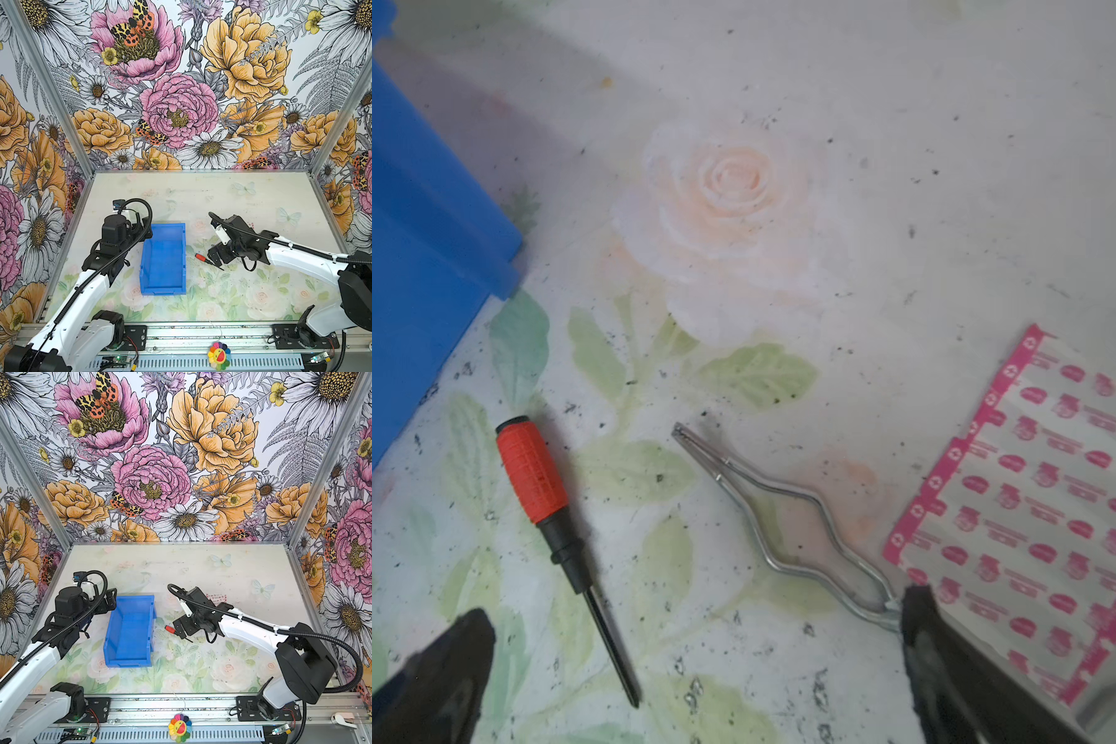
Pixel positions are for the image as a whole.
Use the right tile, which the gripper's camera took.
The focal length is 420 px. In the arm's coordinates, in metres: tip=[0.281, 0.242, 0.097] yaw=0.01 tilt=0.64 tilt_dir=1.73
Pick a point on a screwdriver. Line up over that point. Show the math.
Screwdriver: pixel (557, 515)
Spot straight below the gripper: (715, 549)
Gap right in the picture ≈ -0.065 m
Gap up in the picture ≈ 0.015 m
Picture right, in the arm's axes = (cos(yaw), sin(yaw)) = (cos(0.01), sin(0.01)) = (1.000, 0.010)
Picture up, in the arm's axes = (-sin(yaw), cos(yaw)) = (-0.010, 1.000)
Move = gap right × picture right + gap up × picture up = -0.065 × (1.000, 0.010) + 0.015 × (-0.010, 1.000) = (-0.065, 0.014) m
Target = tip + move = (0.281, 0.242) + (-0.065, 0.014) = (0.216, 0.256) m
Length of the move = √((-0.065)² + 0.014²) = 0.066 m
Lined up to begin with (within 0.02 m)? 0.066 ≥ 0.02, so no
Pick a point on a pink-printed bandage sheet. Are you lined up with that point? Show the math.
Pink-printed bandage sheet: pixel (1047, 502)
Spot straight below the gripper: (715, 549)
Gap right in the picture ≈ 0.137 m
Gap up in the picture ≈ 0.020 m
Picture right, in the arm's axes = (cos(yaw), sin(yaw)) = (cos(0.01), sin(0.01)) = (1.000, 0.010)
Picture up, in the arm's axes = (-sin(yaw), cos(yaw)) = (-0.010, 1.000)
Move = gap right × picture right + gap up × picture up = 0.137 × (1.000, 0.010) + 0.020 × (-0.010, 1.000) = (0.137, 0.021) m
Target = tip + move = (0.281, 0.242) + (0.137, 0.021) = (0.418, 0.263) m
Length of the move = √(0.137² + 0.021²) = 0.139 m
Lined up (within 0.02 m)? 0.139 ≥ 0.02, so no
